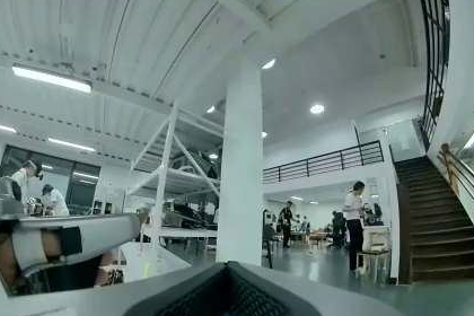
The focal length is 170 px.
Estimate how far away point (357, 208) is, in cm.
247.0
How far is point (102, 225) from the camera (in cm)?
11.1
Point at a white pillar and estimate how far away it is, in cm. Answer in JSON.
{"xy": [240, 167], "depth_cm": 122.6}
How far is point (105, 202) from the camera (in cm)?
477.8
